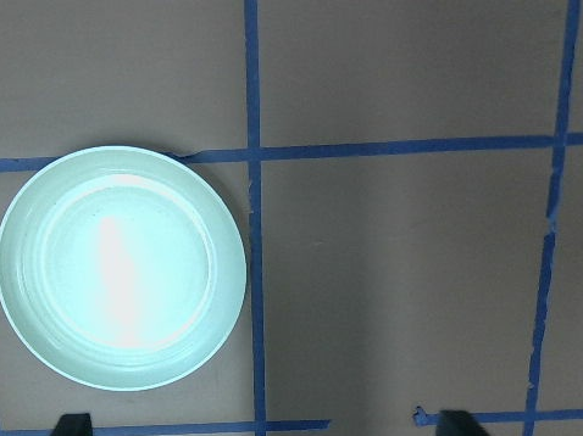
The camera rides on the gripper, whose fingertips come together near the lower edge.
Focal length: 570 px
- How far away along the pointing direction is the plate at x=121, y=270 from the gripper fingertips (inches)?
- 12.2 inches
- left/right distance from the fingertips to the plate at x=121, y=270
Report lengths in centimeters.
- 10.0 centimeters to the left
